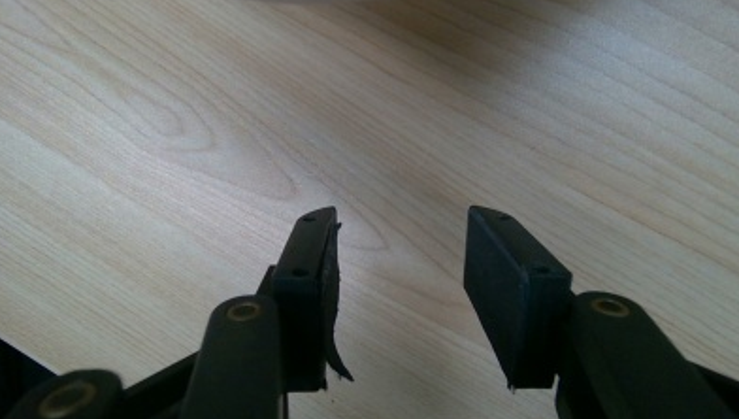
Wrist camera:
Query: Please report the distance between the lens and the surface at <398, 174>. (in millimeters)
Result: around 151 millimeters
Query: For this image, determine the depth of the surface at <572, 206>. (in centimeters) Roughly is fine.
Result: around 15 centimeters
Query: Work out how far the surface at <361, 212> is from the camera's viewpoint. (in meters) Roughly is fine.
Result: around 0.15 meters
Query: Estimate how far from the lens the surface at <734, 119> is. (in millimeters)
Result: around 139 millimeters
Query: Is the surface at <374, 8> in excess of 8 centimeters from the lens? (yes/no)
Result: yes
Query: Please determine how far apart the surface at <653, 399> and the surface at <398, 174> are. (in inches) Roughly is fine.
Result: around 4 inches
